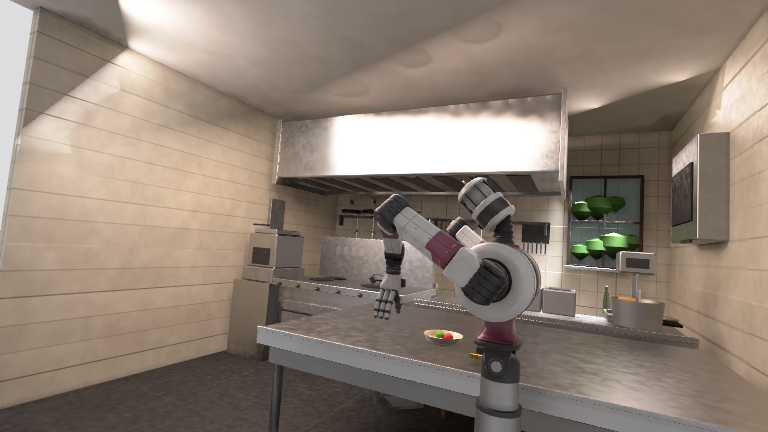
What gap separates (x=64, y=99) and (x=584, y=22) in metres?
3.97

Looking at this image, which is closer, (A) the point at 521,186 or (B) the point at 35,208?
(B) the point at 35,208

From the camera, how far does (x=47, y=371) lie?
297.9 cm

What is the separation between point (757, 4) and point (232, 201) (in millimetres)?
4785

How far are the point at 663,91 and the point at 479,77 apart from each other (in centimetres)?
172.1

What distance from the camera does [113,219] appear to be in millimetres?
3372

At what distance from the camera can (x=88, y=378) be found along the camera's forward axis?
3235 millimetres

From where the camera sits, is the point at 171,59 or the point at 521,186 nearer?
the point at 171,59

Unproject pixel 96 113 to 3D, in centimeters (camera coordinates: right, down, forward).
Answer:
(-245.2, -87.4, 322.7)

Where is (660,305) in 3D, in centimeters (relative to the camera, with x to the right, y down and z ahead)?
(206.9, 67.0, 283.2)

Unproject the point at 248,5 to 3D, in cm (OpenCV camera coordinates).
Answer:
(-95.7, -148.7, 267.3)

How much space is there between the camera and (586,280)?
15.636 feet

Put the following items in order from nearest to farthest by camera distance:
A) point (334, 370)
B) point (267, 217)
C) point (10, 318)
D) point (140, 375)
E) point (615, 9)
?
point (334, 370)
point (615, 9)
point (10, 318)
point (140, 375)
point (267, 217)

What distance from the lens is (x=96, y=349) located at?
3.28 metres

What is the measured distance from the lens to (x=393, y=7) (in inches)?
101.41

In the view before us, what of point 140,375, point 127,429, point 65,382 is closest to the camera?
point 127,429

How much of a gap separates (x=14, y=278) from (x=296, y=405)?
2.31 m

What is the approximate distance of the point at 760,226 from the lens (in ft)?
7.56

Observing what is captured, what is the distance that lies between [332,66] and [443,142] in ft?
4.35

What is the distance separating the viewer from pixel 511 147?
3609 millimetres

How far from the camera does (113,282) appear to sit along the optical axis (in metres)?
3.39

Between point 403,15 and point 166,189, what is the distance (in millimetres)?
2828

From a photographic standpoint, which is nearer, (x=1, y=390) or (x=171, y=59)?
(x=1, y=390)
